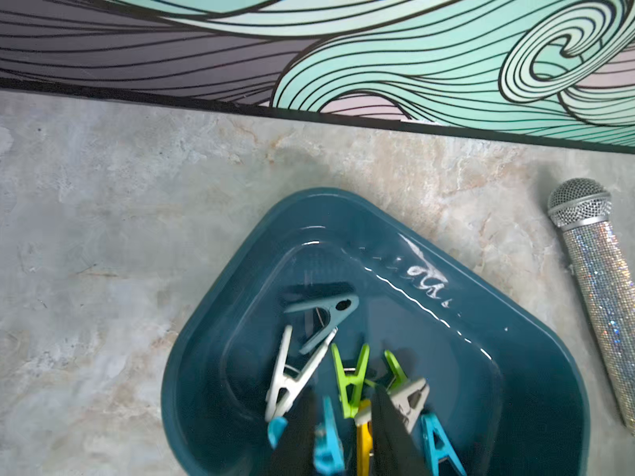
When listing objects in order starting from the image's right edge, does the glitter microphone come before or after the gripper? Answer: before
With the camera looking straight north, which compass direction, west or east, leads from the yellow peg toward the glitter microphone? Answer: east
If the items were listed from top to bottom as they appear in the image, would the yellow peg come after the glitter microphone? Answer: yes
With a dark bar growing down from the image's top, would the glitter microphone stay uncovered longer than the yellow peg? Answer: no
